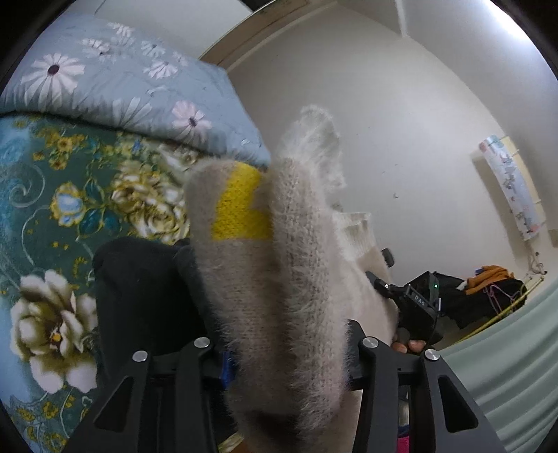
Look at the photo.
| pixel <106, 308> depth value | 13.0 cm |
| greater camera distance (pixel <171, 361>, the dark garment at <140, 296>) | The dark garment at <140, 296> |
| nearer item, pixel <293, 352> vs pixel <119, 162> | Pixel <293, 352> |
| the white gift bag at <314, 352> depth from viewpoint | Not in this picture |
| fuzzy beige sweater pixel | <279, 279> |
